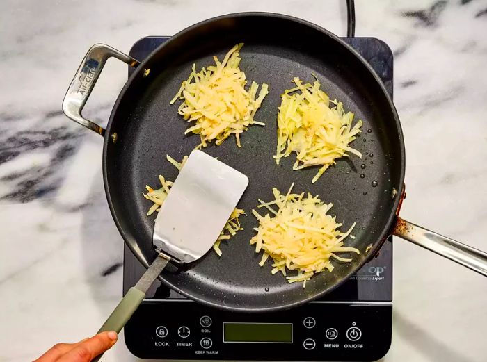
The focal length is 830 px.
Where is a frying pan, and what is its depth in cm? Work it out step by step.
Position in the image: (275, 68)
Edge pixels: (73, 85), (483, 256)
Apparent span = sqrt((483 - 73)^2 + (256 - 85)^2) = 444 px
Physical span: about 46.1 cm
Depth = focal length * physical span / apparent span = 830 * 46.1 / 444 = 86.2 cm
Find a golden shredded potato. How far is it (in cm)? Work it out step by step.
Position in the image: (299, 235)
Edge pixels: (253, 210), (349, 261)
Apparent span = sqrt((349 - 253)^2 + (261 - 210)^2) = 109 px
Physical span: about 11.0 cm
Depth = focal length * physical span / apparent span = 830 * 11.0 / 109 = 83.8 cm
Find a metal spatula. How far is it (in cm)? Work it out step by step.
Position in the image: (185, 223)
Edge pixels: (97, 358), (225, 165)
Apparent span = sqrt((225 - 97)^2 + (358 - 165)^2) = 232 px
Physical span: about 23.5 cm
Depth = focal length * physical span / apparent span = 830 * 23.5 / 232 = 84.1 cm
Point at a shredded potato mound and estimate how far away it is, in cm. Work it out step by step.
Position in the image: (313, 128)
Edge pixels: (293, 80), (332, 163)
Apparent span = sqrt((332 - 293)^2 + (163 - 80)^2) = 92 px
Physical span: about 9.4 cm
Depth = focal length * physical span / apparent span = 830 * 9.4 / 92 = 84.8 cm
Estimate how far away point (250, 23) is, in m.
0.85
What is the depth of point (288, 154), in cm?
85.6
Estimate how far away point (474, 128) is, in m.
0.89
